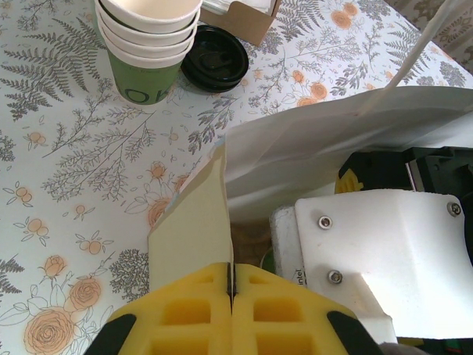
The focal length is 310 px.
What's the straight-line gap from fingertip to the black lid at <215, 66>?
Close to 349 millimeters.
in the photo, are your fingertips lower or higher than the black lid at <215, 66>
The fingertips are lower in the photo.
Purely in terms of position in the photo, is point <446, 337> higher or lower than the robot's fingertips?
Point <446, 337> is lower in the photo.
